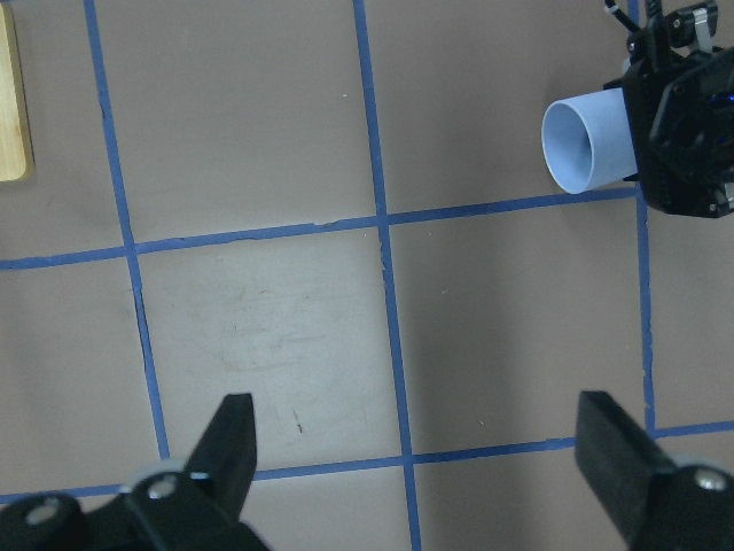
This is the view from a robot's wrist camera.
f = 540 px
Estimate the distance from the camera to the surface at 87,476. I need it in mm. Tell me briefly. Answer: Approximately 539 mm.
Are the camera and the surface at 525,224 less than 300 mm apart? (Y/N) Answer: N
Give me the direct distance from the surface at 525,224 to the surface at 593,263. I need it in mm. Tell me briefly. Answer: The distance is about 74 mm.
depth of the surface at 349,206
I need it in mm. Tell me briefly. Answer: 500 mm, roughly.
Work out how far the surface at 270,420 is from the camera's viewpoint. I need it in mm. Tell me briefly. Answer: About 529 mm from the camera.
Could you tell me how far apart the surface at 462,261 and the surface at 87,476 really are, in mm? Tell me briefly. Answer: Roughly 432 mm in a straight line.
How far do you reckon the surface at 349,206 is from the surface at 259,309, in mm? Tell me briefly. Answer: About 131 mm.
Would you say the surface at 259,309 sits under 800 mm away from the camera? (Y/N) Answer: Y
